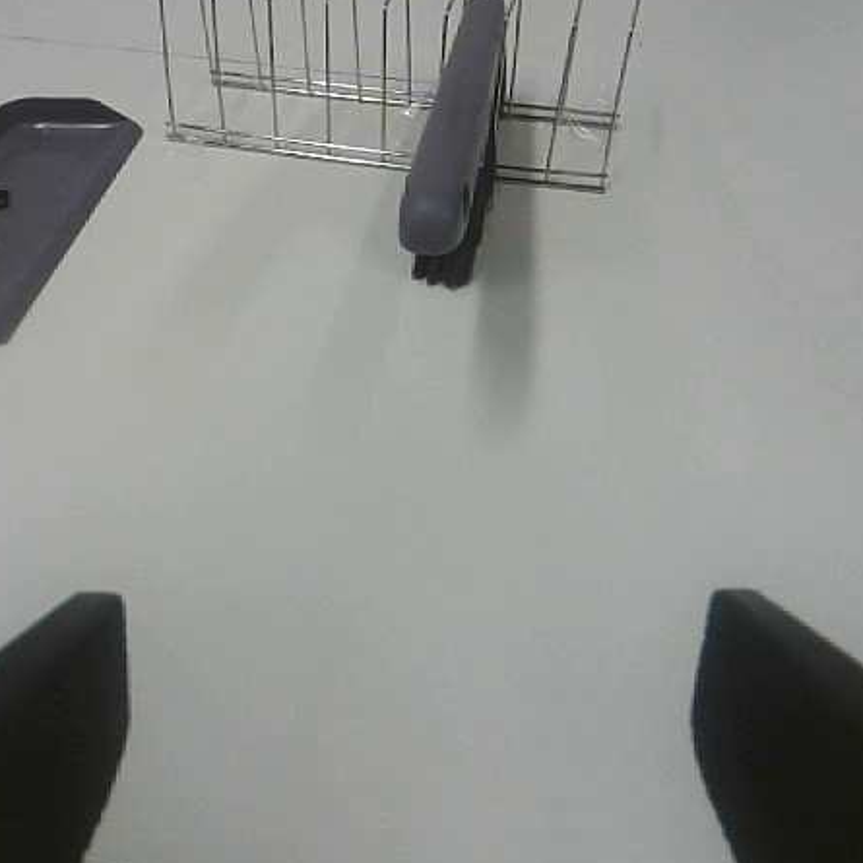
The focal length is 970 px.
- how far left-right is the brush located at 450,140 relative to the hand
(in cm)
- My estimate is 2.5 cm right.
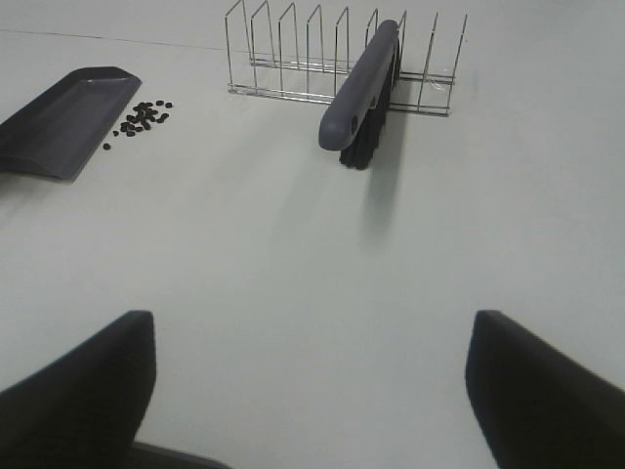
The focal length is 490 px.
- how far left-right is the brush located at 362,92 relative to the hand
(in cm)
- My estimate is 5.1 cm right.
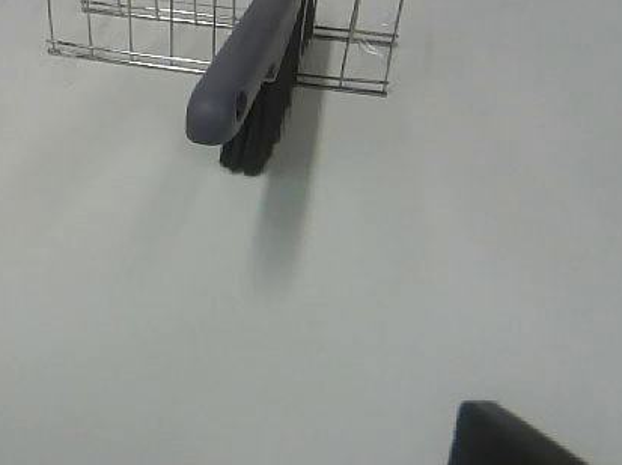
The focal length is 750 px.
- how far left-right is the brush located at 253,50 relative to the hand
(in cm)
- My estimate is 3.3 cm right.
